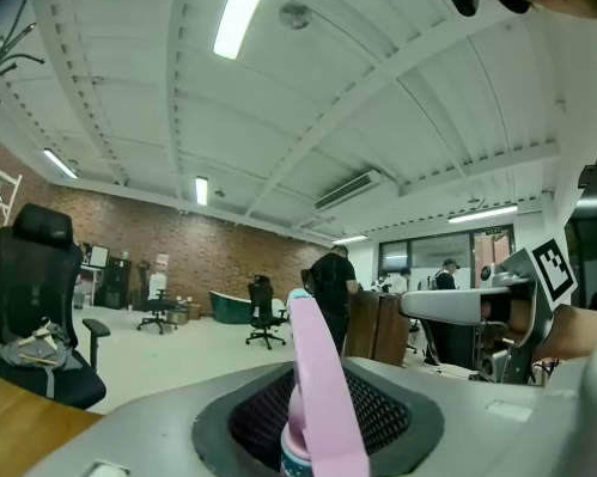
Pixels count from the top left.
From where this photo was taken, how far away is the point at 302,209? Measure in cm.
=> 422.5 cm
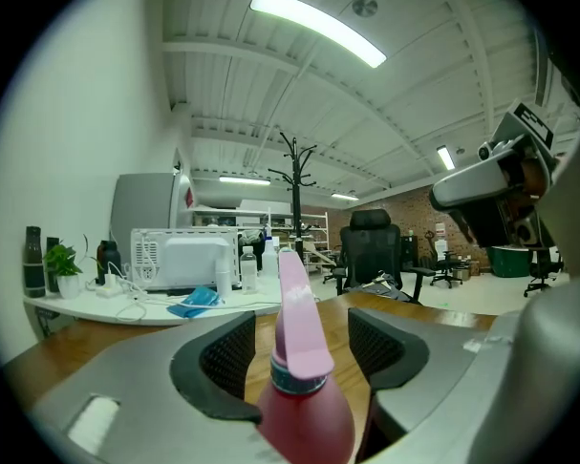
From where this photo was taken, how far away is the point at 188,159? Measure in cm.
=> 194.9 cm
